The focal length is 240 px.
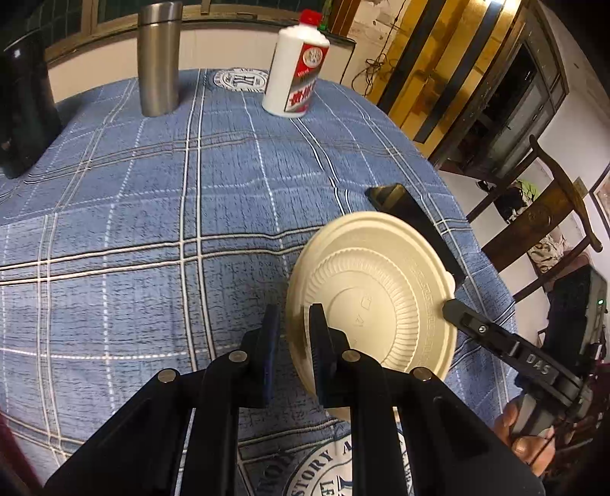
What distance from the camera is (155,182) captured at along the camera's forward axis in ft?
0.637

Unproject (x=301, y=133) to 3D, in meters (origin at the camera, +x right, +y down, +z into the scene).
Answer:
(0.011, -0.157, 0.289)

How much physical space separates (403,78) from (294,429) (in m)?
1.413

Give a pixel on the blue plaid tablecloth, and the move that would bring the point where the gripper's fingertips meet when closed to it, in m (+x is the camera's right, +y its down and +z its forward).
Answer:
(153,229), offset (-0.115, -0.052, 0.037)

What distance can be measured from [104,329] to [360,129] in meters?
0.418

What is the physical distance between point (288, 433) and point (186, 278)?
129 millimetres

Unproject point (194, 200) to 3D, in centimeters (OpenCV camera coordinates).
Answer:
(-8.8, -4.4, 19.2)

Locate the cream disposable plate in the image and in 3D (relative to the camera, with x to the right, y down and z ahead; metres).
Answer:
[374,298], at (0.055, 0.032, 0.150)

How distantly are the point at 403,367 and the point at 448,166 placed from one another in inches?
106.34

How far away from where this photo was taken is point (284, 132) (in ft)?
0.924

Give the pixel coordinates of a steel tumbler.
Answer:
[158,57]

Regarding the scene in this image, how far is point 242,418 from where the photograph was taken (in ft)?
0.381

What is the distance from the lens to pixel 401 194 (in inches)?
10.28

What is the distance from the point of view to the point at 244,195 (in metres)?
0.207

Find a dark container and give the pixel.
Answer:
(23, 111)

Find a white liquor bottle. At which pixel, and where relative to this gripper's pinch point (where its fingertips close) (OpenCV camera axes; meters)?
(294, 69), offset (0.001, -0.281, 0.119)

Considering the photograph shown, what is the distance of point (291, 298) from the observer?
12.0cm

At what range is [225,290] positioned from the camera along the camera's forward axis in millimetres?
159

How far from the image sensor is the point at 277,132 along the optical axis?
27.8cm

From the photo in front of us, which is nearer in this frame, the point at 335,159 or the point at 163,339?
the point at 163,339

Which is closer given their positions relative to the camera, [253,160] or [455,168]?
[253,160]

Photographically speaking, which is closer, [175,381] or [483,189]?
[175,381]
